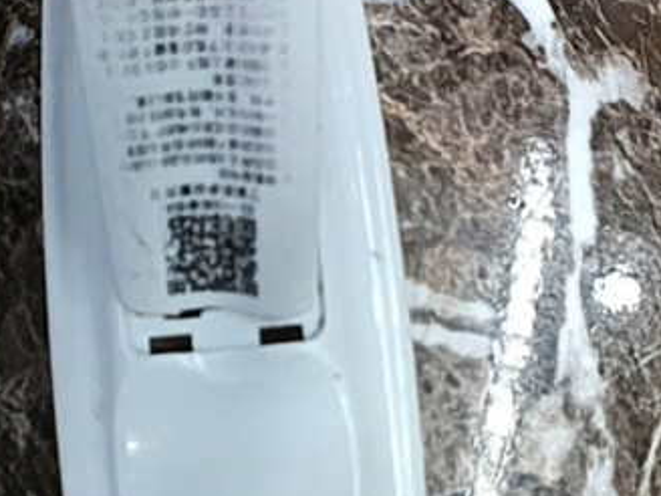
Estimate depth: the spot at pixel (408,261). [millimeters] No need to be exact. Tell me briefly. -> 109 mm from the camera.
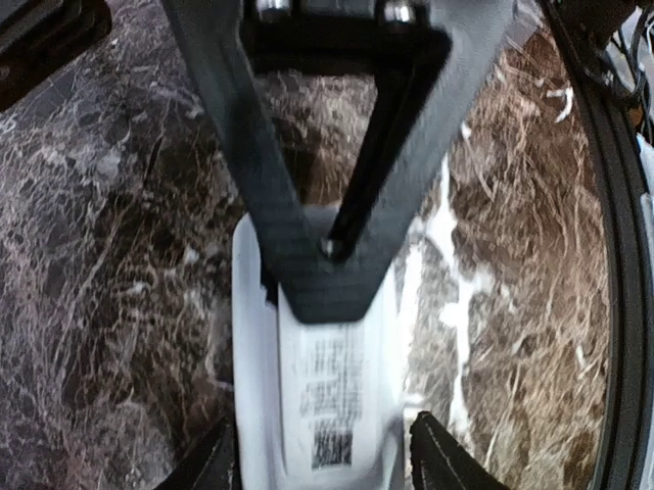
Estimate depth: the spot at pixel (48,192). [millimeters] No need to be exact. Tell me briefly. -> 108 mm from the camera.
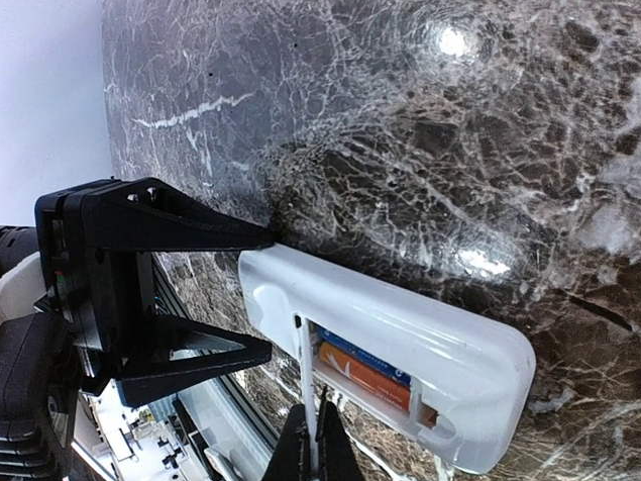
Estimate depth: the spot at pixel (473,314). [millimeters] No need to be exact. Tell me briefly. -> 84 mm from the camera.
